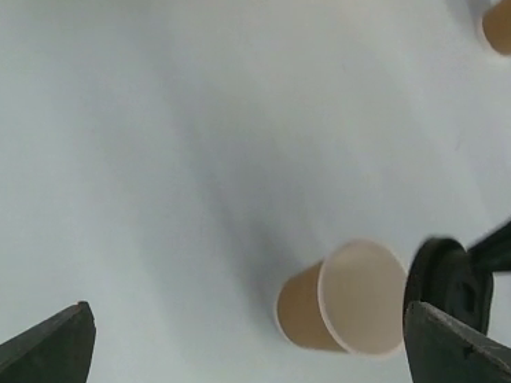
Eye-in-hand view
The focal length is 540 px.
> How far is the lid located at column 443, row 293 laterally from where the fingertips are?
10.8 centimeters to the right.
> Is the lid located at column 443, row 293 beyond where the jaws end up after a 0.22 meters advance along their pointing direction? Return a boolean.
False
